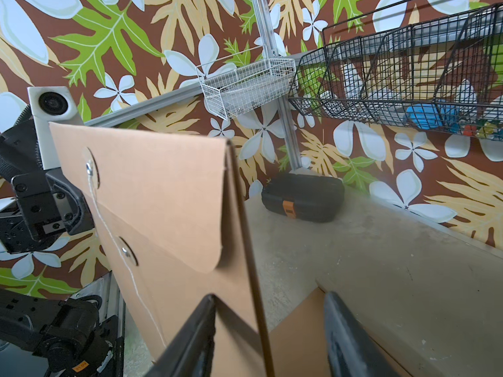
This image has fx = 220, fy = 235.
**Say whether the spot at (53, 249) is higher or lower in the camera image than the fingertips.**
Higher

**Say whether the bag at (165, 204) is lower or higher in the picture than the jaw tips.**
Higher

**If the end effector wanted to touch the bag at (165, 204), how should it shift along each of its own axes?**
Left by 4.4 centimeters, up by 3.7 centimeters and forward by 1.6 centimeters

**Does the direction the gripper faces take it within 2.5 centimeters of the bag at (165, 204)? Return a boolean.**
False

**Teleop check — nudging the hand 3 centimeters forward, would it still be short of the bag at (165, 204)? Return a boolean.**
False

